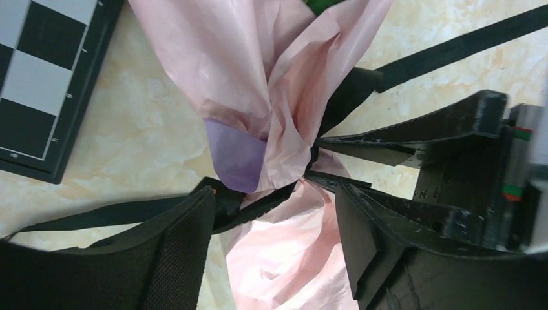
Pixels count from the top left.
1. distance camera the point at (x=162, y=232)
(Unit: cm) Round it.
8
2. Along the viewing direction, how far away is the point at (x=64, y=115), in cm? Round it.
21
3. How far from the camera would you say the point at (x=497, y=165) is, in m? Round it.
0.11
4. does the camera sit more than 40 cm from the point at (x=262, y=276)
No
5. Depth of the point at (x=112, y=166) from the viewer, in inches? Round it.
10
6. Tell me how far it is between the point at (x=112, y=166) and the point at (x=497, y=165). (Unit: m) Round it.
0.27
